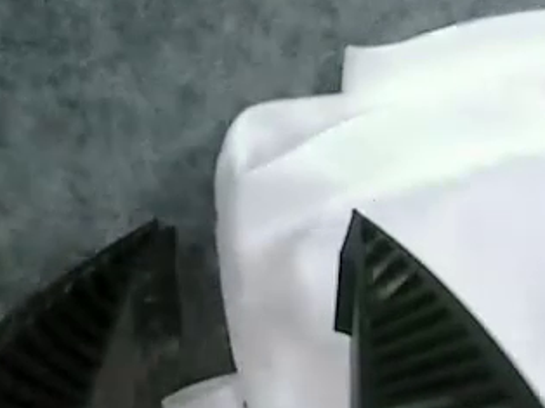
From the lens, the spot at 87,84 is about 5.6 inches away.
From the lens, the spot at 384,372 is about 3.9 inches away.
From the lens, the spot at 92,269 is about 4.7 inches away.
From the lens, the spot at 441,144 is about 6.4 inches away.
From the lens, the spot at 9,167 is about 5.6 inches away.
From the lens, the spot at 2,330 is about 4.1 inches away.
